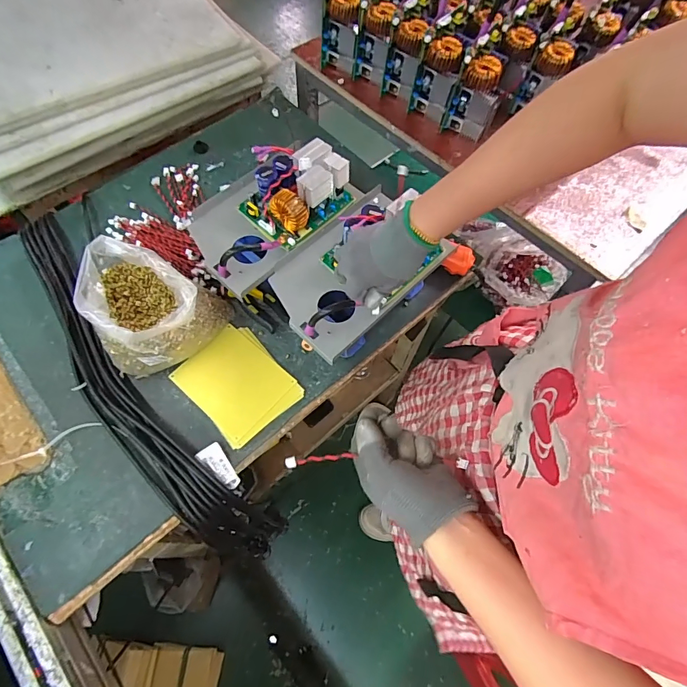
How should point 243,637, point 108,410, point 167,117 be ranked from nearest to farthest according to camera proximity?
point 108,410, point 167,117, point 243,637

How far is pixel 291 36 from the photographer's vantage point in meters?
2.270

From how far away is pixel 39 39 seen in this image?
2.677 feet

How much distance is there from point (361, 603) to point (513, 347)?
0.990 metres

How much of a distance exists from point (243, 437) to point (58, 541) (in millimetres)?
257

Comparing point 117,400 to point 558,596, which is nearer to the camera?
point 558,596

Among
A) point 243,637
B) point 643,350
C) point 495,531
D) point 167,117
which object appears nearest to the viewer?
point 643,350

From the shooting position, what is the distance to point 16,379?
0.616 metres

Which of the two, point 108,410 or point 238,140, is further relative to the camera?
point 238,140

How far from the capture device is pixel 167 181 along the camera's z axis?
79.3 centimetres

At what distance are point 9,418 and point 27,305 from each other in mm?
198

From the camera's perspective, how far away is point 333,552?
1.177 m

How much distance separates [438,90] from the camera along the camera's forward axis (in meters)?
0.763

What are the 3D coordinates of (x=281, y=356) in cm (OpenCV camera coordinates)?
(-9.7, 2.1, 65.0)

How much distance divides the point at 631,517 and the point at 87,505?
0.606m

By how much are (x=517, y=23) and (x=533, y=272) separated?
0.618 meters

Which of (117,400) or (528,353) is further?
(117,400)

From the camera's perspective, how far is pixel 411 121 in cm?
81.5

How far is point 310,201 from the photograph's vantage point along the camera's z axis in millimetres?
612

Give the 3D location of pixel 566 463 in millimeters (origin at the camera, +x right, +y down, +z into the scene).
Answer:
(137, 74, 254)

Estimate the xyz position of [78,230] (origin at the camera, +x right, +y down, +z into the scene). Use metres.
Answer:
(-0.473, -0.201, 0.734)

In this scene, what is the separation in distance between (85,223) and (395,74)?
644mm

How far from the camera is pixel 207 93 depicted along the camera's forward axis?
0.828m
